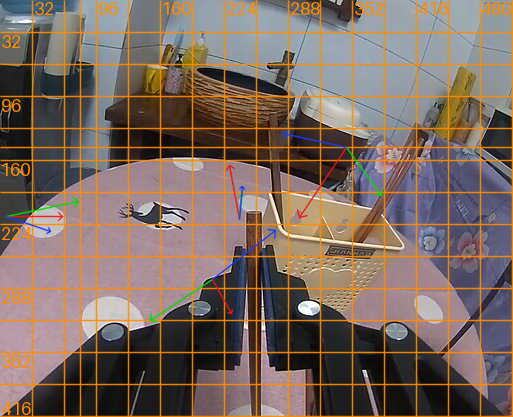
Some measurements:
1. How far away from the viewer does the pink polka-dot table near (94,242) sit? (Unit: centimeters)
33.6 cm
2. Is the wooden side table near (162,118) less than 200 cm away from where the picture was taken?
Yes
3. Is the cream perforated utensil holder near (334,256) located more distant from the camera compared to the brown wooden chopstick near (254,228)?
Yes
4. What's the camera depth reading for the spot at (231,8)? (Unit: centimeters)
94.4 cm
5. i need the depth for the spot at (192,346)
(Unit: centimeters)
6.7 cm
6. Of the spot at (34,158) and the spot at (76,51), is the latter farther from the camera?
No
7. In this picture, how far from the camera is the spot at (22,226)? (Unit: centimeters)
29.6 cm
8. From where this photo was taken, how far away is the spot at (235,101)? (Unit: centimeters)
76.8 cm
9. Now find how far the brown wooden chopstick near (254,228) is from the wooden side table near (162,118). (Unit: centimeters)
76.8 cm
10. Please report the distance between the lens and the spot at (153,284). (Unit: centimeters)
31.9 cm
